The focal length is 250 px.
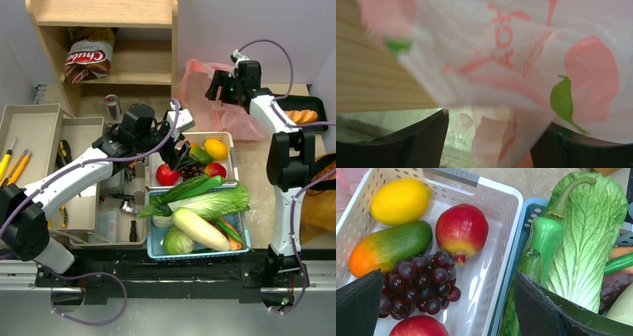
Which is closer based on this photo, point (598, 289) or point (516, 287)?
point (516, 287)

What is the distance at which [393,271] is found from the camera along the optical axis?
0.297 meters

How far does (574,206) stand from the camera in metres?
0.263

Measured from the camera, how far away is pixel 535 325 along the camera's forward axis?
10.9cm

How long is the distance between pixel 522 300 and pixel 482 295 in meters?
0.229

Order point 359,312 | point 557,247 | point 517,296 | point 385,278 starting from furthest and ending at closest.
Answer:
1. point 385,278
2. point 557,247
3. point 517,296
4. point 359,312

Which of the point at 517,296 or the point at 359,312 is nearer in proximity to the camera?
the point at 359,312

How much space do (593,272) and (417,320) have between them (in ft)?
0.651

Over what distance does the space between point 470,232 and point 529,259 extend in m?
0.123

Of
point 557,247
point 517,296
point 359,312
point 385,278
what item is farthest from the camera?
point 385,278

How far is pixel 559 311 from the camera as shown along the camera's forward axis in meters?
0.091

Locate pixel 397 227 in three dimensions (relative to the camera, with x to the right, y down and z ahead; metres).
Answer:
(-0.120, -0.034, 0.328)

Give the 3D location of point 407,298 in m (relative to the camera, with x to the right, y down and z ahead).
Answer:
(-0.090, 0.053, 0.281)

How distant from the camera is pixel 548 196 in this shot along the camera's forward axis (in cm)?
42.8

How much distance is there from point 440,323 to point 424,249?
0.328 ft

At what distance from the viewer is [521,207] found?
1.051 feet

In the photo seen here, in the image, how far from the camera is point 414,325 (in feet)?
0.916

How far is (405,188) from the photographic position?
32.8cm

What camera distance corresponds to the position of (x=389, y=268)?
0.310 metres

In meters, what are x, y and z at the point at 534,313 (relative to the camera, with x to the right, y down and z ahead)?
(0.021, 0.026, 0.111)

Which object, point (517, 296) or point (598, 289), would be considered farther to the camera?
point (598, 289)

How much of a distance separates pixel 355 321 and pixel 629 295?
293mm

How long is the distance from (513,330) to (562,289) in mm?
71
